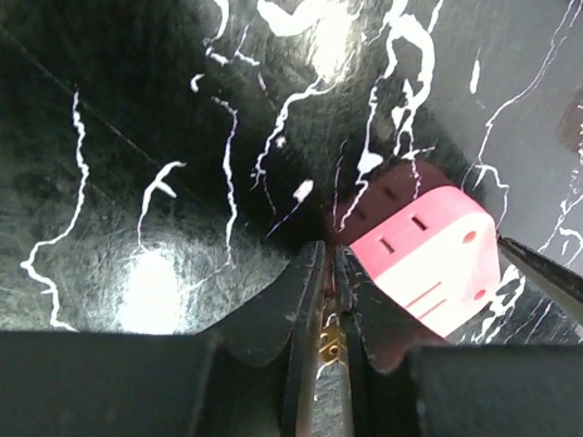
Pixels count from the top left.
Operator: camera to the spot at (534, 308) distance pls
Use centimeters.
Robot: Close to 26.4 cm.
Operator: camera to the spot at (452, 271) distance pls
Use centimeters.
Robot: Close to 16.5 cm.
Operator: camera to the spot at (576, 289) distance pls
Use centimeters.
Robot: Close to 16.5 cm.
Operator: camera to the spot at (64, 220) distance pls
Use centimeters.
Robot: Close to 11.0 cm.
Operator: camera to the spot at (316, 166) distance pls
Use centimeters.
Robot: Close to 13.1 cm.
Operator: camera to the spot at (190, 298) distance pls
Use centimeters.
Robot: Close to 14.1 cm.
